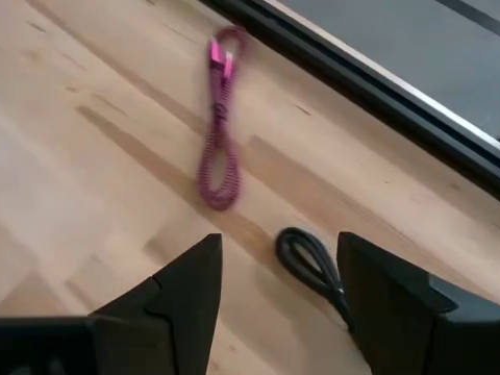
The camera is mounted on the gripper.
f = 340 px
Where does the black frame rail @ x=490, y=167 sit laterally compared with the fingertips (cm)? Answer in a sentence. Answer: With respect to the gripper tips, the lateral displacement of the black frame rail @ x=490, y=167 is 15.3 centimetres right.
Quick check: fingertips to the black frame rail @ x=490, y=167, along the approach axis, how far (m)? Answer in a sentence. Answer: In the gripper's forward direction, the gap from the tips to the black frame rail @ x=490, y=167 measures 0.129 metres.
